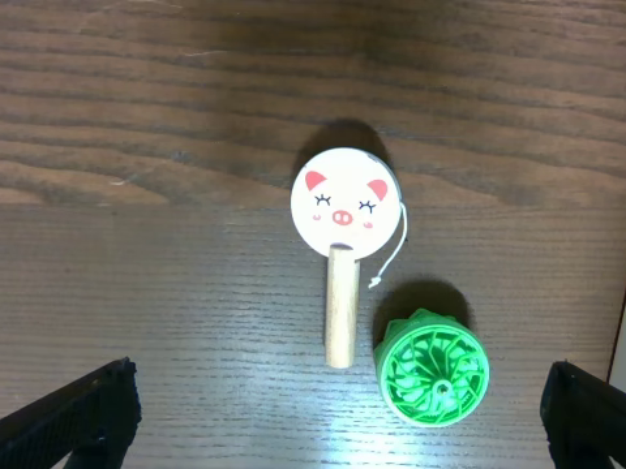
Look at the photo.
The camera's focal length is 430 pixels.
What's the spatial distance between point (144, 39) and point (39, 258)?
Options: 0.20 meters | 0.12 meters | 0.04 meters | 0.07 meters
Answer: 0.12 meters
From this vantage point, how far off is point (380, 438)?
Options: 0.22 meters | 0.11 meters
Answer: 0.22 meters
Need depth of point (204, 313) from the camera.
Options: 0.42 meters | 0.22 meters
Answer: 0.22 meters
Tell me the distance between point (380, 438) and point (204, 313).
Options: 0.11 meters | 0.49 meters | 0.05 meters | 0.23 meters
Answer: 0.11 meters
